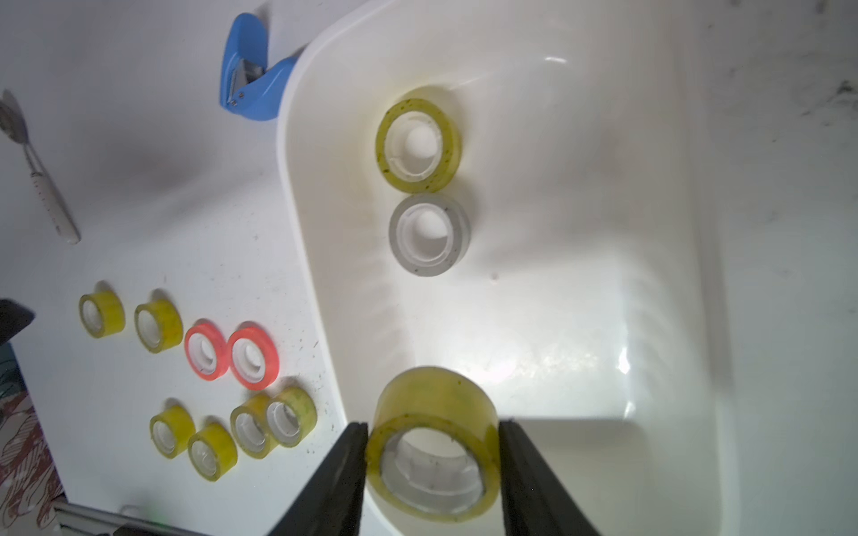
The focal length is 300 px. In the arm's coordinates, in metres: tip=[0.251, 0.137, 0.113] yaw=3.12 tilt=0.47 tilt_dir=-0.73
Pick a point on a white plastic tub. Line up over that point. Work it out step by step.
White plastic tub: pixel (564, 313)
Spot straight below the gripper: (488, 325)
Gap right in the image ~ 0.044 m
Gap up in the image ~ 0.012 m
Image right, in the arm's axes = (cos(yaw), sin(yaw)) = (cos(3.12), sin(3.12)) = (-1.000, 0.022)
Image up, in the arm's axes = (-sin(yaw), cos(yaw)) = (-0.022, -1.000)
Move = gap right * image right + gap up * image up = 0.044 * (-1.000, 0.022) + 0.012 * (-0.022, -1.000) = (-0.044, -0.011) m
Goal = tip + move = (0.251, 0.137) + (-0.044, -0.011) = (0.207, 0.126) m
Length of the move = sqrt((-0.044)**2 + (-0.011)**2) = 0.045 m
Lined up to begin with (within 0.02 m)? 0.045 >= 0.02, so no
